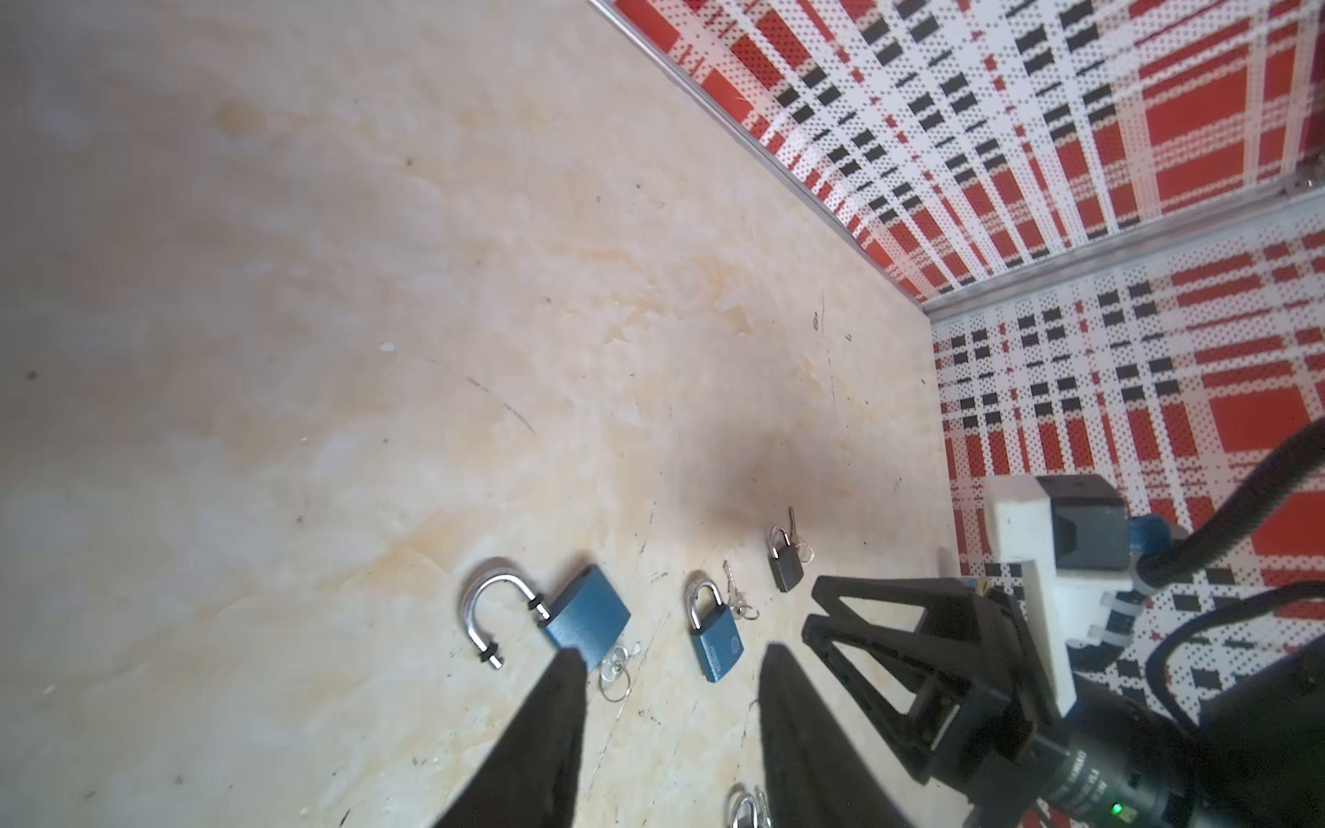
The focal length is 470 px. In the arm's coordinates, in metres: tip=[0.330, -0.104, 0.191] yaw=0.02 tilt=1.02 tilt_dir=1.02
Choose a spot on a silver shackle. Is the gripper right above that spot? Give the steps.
Silver shackle: at (494, 576)
Going straight down, the gripper lands at: (416, 624)
Offset right in the picture ≈ 0.034 m
Offset up in the picture ≈ 0.019 m
Picture right, in the arm's axes = (cos(yaw), sin(yaw)) = (cos(0.02), sin(0.02)) = (1.000, 0.020)
Picture up, in the arm's axes = (-sin(yaw), cos(yaw)) = (-0.020, 1.000)
Move = offset right * picture right + offset up * picture up = 0.034 * (1.000, 0.020) + 0.019 * (-0.020, 1.000) = (0.034, 0.020) m
New position = tip + move = (0.330, -0.104) + (0.034, 0.020) = (0.364, -0.084) m
Length of the move = sqrt(0.034^2 + 0.020^2) = 0.039 m
Lined up (within 0.02 m)? 0.039 >= 0.02, so no
